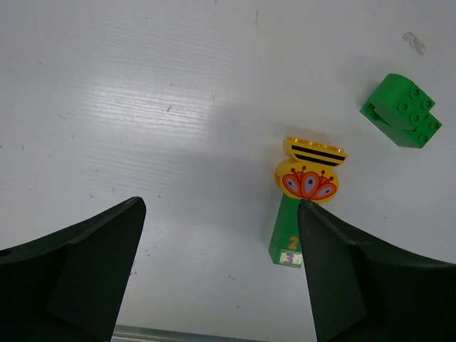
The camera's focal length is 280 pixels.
After a 9cm push forward along its pointing axis, is the end effector still shy of the dark green lego @ (397, 107)? Answer: Yep
